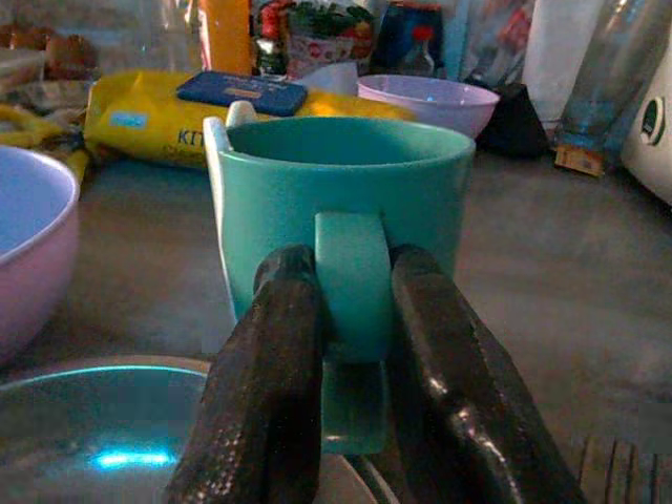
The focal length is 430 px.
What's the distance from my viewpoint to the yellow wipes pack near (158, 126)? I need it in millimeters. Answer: 292mm
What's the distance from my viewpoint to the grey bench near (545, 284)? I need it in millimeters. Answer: 237mm
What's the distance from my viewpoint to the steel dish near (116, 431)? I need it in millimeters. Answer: 129mm
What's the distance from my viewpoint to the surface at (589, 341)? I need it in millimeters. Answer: 197mm
